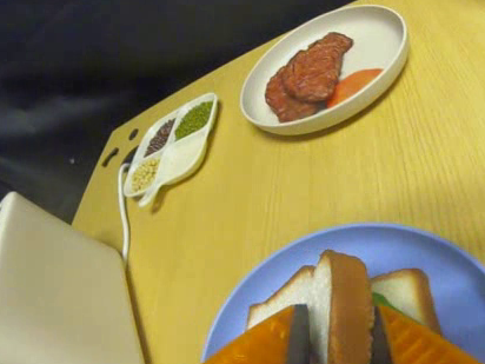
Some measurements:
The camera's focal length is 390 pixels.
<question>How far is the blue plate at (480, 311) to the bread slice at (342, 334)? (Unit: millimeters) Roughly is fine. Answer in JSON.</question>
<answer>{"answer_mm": 111}</answer>
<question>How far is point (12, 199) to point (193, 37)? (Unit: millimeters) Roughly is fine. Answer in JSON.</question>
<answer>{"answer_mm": 442}</answer>
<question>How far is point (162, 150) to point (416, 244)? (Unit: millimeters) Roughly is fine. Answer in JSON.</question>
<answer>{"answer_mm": 383}</answer>
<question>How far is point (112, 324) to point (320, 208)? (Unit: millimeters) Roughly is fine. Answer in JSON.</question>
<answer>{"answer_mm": 212}</answer>
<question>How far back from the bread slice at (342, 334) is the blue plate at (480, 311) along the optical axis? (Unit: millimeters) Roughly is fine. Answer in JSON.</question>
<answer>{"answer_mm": 56}</answer>
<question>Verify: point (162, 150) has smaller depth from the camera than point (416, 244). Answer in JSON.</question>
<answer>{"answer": false}</answer>
